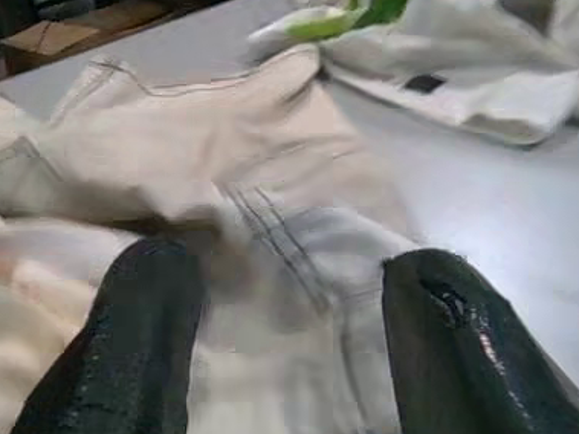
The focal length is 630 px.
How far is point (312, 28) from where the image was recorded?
0.557 m

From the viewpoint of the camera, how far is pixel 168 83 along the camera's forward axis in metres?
0.567

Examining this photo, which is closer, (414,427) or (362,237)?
(414,427)

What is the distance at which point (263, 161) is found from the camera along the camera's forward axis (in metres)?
0.379

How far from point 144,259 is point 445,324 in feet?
0.138

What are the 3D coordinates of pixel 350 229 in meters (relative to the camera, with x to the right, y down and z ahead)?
(0.020, 0.005, 0.213)

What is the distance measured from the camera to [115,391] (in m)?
0.062

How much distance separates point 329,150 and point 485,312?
0.304 metres

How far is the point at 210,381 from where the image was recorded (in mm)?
234

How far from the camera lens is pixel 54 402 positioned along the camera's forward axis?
2.43 inches

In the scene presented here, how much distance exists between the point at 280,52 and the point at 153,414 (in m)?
0.563

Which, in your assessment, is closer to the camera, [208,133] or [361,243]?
[361,243]

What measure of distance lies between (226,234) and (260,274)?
2.0cm

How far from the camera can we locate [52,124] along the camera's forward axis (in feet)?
1.516

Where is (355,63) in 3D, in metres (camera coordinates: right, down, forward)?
(0.054, -0.128, 0.529)

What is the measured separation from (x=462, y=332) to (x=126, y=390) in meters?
0.039

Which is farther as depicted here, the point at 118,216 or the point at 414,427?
the point at 118,216

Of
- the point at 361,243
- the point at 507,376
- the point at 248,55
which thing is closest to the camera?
the point at 507,376

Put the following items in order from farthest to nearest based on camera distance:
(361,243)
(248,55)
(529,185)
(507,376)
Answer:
(248,55) → (529,185) → (361,243) → (507,376)

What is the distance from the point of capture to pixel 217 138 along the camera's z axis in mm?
405

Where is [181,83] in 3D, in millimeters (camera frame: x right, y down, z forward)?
(-99, -121, 561)

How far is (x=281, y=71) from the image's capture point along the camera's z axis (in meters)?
0.528

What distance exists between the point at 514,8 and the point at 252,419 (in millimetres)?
420
